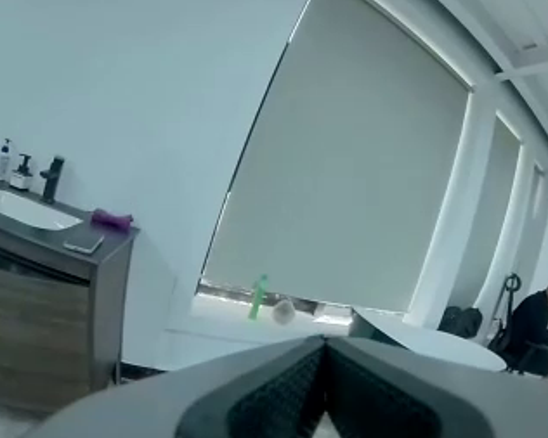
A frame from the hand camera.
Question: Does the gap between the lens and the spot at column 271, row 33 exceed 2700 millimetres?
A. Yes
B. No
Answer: B

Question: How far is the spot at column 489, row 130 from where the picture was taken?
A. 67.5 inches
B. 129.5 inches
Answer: A

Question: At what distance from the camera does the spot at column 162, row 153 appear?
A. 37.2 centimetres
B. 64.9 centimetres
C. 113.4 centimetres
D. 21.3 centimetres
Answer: C

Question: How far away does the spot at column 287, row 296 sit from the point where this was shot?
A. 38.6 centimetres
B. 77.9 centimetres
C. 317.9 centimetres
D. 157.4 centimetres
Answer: D

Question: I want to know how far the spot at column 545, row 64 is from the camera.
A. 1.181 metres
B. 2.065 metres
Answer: A

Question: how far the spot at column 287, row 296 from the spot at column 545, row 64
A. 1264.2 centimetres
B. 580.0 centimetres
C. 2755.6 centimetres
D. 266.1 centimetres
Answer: D

